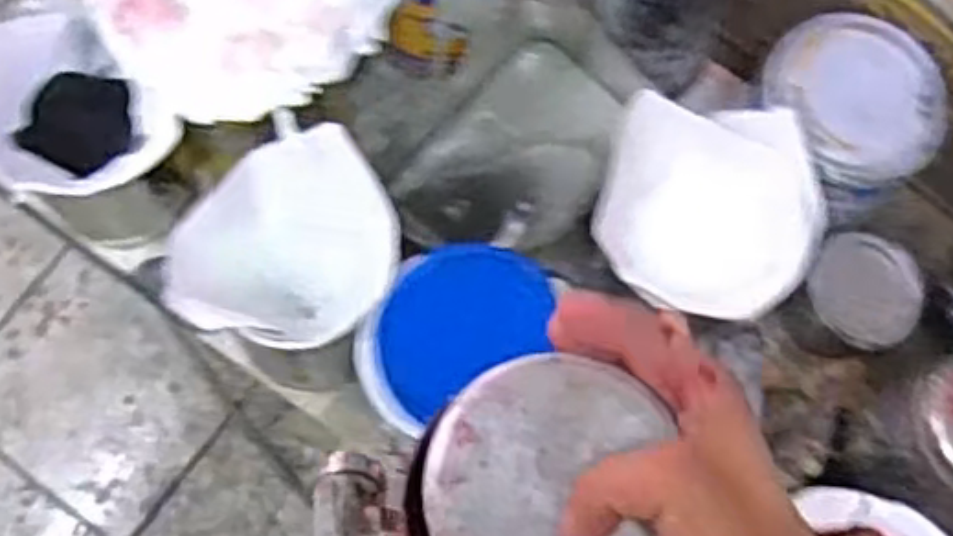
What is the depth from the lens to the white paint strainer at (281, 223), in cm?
65.6
